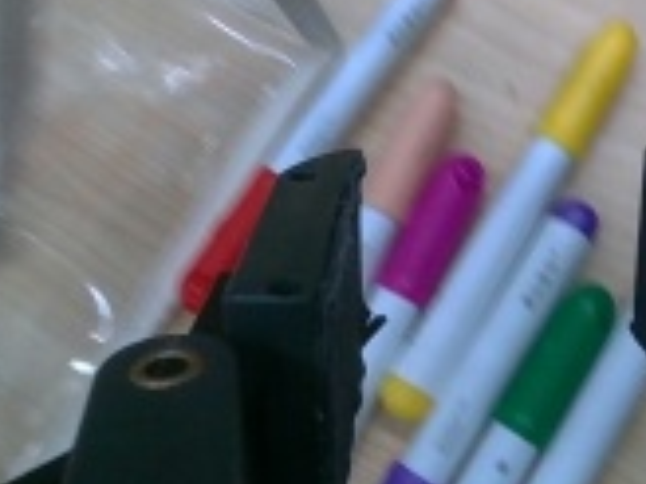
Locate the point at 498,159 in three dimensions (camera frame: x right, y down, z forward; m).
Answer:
(0.055, -0.026, 0.263)

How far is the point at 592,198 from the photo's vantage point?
254 millimetres

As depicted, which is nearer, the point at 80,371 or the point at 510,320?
the point at 510,320

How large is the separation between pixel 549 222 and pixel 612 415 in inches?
2.19

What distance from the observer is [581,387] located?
0.233 m

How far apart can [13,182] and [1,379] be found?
0.063m

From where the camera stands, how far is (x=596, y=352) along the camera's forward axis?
0.234 meters

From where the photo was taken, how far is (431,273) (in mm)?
246

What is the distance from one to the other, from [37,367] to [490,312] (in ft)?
0.454

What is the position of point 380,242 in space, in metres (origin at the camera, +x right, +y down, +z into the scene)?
(0.017, 0.000, 0.251)

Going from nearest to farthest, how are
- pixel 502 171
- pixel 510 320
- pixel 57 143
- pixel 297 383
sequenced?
pixel 297 383 < pixel 510 320 < pixel 502 171 < pixel 57 143

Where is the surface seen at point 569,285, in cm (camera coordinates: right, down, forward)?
(7.1, 1.2, 24.1)

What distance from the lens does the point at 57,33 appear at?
304 mm

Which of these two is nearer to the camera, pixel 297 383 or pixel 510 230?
pixel 297 383

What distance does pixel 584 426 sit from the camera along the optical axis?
228 millimetres

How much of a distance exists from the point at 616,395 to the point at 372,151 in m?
0.104

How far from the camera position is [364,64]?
0.867ft

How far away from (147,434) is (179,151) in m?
0.226

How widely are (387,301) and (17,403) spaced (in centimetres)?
11.7

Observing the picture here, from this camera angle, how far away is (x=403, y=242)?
249 mm

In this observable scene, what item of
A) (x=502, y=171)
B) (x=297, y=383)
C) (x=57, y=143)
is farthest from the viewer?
(x=57, y=143)

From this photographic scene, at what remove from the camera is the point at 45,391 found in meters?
0.274

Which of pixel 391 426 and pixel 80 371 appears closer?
pixel 391 426
